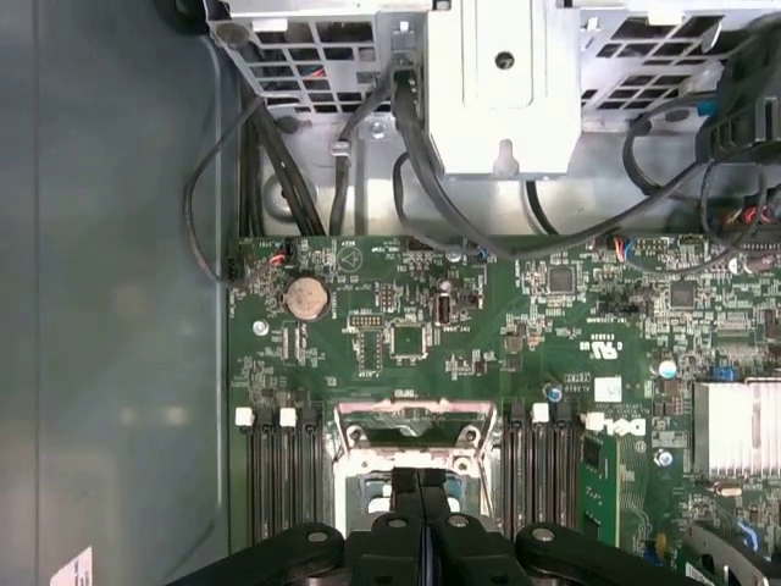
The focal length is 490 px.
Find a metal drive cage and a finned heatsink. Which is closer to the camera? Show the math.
Metal drive cage: at (502, 75), depth: about 15.2 cm
Finned heatsink: at (740, 427), depth: about 22.1 cm
Compare the depths: 15.2 < 22.1
Closer: metal drive cage
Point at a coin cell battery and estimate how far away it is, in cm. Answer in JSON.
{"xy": [305, 297], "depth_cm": 23.1}
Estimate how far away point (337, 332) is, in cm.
23.6
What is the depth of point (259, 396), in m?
0.237
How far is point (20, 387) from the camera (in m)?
0.110
